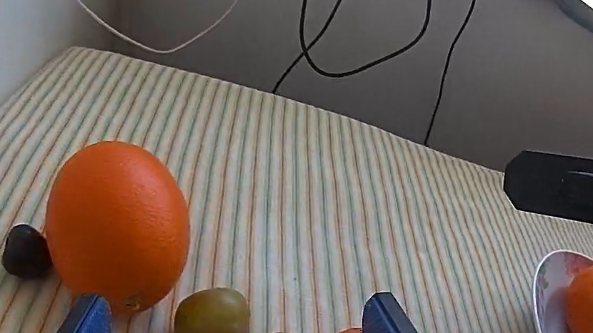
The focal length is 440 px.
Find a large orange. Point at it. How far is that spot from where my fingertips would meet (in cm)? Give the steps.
Where the fingertips would meet: pixel (236, 297), depth: about 13.1 cm
Large orange: pixel (116, 230), depth: about 16.3 cm
Forward = object depth - fingertip depth = 16.3 - 13.1 = 3.2 cm
Right of the fingertips: about -4.6 cm
Down from the fingertips: about -1.7 cm
Total distance = sqrt(forward^2 + right^2 + down^2) = sqrt(3.2^2 + (-4.6)^2 + (-1.7)^2) = 5.9 cm
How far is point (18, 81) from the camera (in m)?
0.286
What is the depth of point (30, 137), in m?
0.252
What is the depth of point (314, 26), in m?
0.433
